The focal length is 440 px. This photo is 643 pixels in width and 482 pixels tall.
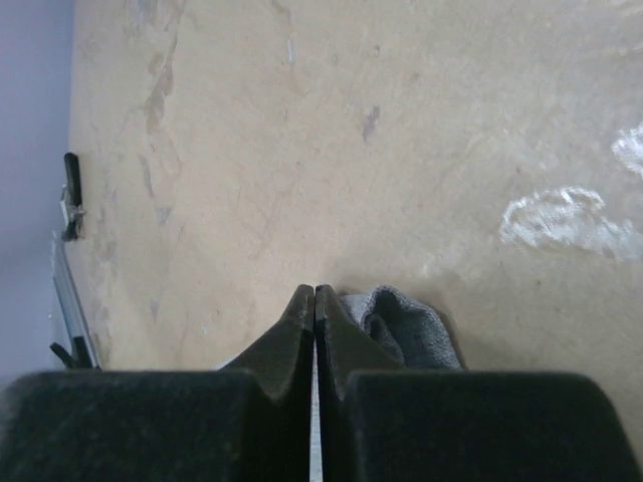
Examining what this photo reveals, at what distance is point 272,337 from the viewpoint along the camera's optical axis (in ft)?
0.31

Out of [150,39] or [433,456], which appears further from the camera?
[150,39]

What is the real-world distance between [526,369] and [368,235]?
5.9 cm

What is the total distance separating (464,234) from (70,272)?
0.59m

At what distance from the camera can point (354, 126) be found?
14.0cm

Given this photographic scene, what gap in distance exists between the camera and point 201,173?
0.23 meters

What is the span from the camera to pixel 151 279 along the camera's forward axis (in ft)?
1.01

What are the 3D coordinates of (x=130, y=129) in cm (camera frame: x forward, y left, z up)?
(32.8, 14.4, 8.4)

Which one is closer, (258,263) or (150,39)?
(258,263)

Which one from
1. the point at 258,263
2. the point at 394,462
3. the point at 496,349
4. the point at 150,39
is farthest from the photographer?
the point at 150,39

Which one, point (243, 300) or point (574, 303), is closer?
point (574, 303)

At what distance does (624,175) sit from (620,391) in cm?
4.2

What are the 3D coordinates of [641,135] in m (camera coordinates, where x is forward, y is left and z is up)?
(0.080, -0.059, 0.020)

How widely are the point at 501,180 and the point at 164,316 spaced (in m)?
0.25

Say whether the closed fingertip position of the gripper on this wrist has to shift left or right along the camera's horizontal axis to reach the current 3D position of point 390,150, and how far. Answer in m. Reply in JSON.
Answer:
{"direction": "right", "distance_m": 0.022}

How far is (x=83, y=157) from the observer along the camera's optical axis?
465 mm

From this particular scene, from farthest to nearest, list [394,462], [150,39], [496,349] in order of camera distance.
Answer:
[150,39], [496,349], [394,462]

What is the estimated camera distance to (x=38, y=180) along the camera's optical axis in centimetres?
58.0

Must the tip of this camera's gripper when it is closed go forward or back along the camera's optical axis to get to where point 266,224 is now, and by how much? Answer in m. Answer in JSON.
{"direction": "forward", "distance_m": 0.035}

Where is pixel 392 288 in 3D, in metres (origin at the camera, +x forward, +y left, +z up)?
(0.124, -0.020, -0.014)

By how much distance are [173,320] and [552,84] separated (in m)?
0.25

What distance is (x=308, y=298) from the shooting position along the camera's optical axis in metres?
0.13

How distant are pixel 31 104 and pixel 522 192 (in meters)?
0.60

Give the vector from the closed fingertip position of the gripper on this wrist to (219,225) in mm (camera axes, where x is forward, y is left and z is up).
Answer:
(70, 49, 25)

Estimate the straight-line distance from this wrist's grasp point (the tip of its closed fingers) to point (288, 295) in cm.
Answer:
2.8

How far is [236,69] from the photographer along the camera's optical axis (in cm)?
19.7

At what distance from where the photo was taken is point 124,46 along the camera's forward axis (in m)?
0.33
